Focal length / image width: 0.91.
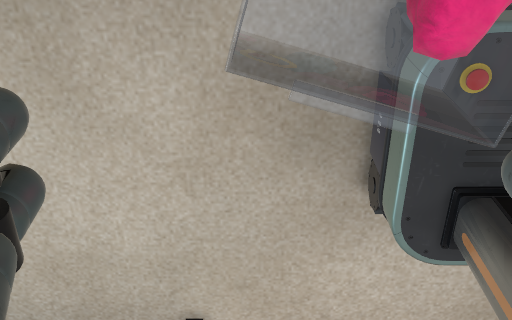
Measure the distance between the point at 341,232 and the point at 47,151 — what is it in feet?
2.384

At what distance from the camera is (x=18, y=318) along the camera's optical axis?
1330 mm

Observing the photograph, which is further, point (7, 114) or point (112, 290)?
point (112, 290)

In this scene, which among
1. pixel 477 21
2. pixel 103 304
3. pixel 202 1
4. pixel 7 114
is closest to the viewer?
pixel 7 114

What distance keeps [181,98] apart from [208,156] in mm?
150

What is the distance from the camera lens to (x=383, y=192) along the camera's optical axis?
90.3 cm

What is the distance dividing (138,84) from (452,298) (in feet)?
3.246

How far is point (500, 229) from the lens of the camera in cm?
71.8

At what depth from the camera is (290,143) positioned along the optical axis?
3.448ft

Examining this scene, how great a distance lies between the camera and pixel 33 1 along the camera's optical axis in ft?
2.989

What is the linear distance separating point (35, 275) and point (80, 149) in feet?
1.397

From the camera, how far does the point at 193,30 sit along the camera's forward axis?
933 mm

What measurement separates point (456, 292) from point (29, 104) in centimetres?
116.3

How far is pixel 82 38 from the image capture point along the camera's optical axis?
0.944m

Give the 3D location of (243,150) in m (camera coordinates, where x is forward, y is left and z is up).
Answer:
(1.061, 0.028, 0.022)

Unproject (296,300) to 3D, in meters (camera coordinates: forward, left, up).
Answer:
(1.281, -0.111, -0.385)

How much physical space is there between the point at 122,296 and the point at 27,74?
0.641 metres

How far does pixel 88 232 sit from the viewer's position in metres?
1.179

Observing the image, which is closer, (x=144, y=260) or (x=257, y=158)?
(x=257, y=158)

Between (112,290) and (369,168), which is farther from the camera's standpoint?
(112,290)

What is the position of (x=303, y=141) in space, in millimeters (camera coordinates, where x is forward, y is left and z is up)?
(1048, -107, 42)

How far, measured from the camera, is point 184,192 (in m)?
1.118

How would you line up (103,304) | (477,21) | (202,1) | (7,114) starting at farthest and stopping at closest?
(103,304), (202,1), (477,21), (7,114)
